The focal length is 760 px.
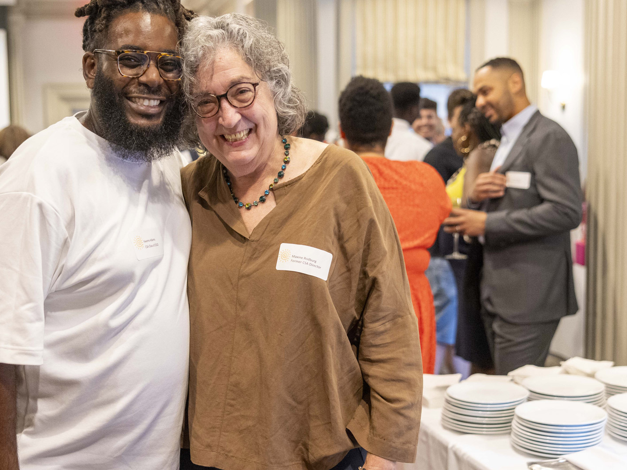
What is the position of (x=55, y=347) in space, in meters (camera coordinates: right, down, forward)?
(-0.41, 0.18, 1.17)

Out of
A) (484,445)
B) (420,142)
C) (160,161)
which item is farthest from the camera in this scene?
(420,142)

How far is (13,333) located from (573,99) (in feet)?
24.7

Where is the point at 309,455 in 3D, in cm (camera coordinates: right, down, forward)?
(-1, 37, 127)

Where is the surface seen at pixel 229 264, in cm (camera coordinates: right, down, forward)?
(-14, 5, 129)

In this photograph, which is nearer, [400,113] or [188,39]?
[188,39]

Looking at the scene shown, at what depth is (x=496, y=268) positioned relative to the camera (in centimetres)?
286

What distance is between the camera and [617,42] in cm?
259

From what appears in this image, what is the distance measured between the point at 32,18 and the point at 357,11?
4948 mm

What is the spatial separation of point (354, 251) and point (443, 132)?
5116 millimetres

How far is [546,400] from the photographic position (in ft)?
5.61

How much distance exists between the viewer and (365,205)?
129 centimetres

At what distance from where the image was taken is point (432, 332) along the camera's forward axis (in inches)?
107

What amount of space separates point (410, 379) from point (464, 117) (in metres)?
2.15

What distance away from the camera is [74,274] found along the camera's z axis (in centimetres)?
118

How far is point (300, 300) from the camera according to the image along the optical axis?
4.09 ft

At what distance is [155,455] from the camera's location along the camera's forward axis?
1.25 metres

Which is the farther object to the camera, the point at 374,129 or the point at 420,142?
the point at 420,142

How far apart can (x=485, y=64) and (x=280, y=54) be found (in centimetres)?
187

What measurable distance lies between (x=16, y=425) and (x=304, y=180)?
0.63 metres

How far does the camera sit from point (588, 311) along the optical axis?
2814mm

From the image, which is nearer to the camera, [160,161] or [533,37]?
[160,161]

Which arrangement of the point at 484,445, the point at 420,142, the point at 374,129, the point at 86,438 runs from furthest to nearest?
1. the point at 420,142
2. the point at 374,129
3. the point at 484,445
4. the point at 86,438
